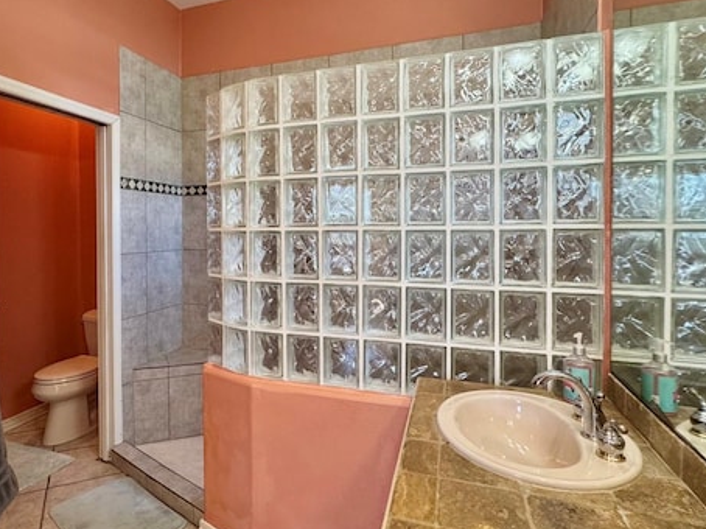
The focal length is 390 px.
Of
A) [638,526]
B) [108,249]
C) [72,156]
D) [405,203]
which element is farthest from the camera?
[72,156]

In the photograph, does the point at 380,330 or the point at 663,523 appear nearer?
the point at 663,523

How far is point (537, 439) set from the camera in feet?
3.68

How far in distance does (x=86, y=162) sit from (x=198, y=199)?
1.09 meters

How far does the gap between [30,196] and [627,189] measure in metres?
3.25

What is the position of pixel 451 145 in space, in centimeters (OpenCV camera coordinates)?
(30, -37, 130)

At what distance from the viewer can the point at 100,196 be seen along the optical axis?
2063 mm

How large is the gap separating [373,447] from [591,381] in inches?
27.0

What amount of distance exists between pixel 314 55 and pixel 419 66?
48.3 inches

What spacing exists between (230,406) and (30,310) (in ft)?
6.85

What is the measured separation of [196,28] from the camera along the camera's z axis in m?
2.57

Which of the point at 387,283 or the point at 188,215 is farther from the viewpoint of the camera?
the point at 188,215

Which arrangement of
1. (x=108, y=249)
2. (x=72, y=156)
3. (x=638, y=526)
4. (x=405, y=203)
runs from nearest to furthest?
(x=638, y=526) < (x=405, y=203) < (x=108, y=249) < (x=72, y=156)

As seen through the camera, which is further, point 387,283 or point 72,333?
point 72,333

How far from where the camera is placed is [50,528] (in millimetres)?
1567

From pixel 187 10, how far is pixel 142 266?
1.71 m

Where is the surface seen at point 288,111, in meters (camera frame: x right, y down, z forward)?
(-0.24, -0.54, 1.42)

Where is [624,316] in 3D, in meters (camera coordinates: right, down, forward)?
(0.74, 0.15, 1.16)

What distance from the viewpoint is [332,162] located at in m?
1.39

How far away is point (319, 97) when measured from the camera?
4.54 feet

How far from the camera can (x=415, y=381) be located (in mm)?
1323

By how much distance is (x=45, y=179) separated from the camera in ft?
8.63

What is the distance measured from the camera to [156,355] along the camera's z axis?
2.34 meters
